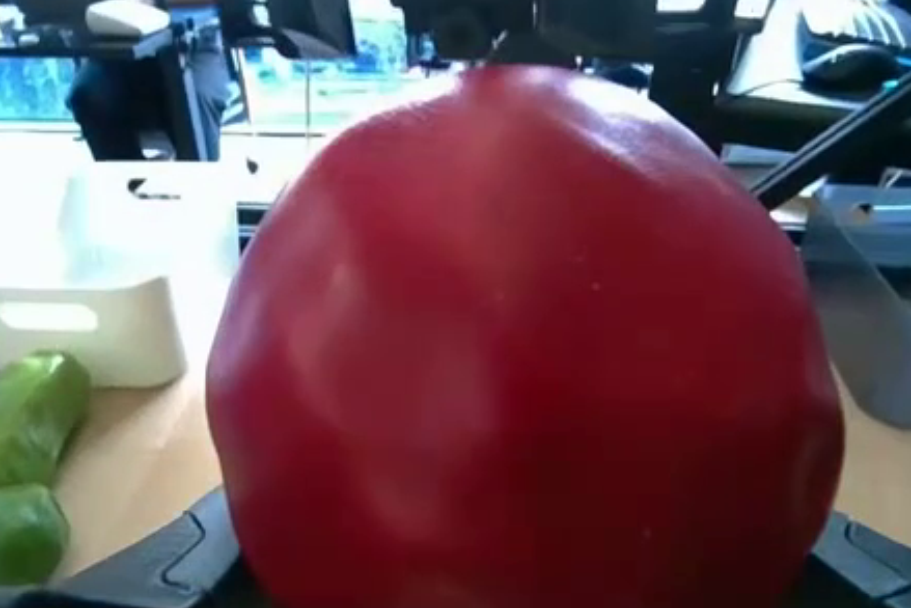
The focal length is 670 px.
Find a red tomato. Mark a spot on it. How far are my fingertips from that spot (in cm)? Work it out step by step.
Where the fingertips would meet: pixel (506, 460), depth: about 11.0 cm
Red tomato: pixel (528, 420), depth: about 5.5 cm
Forward = object depth - fingertip depth = 5.5 - 11.0 = -5.5 cm
Right of the fingertips: about -0.3 cm
Down from the fingertips: about -1.3 cm
Straight-line distance = sqrt(forward^2 + right^2 + down^2) = sqrt((-5.5)^2 + (-0.3)^2 + (-1.3)^2) = 5.7 cm
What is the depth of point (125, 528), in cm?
34.5
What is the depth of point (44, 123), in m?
3.316
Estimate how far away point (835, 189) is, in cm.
52.9
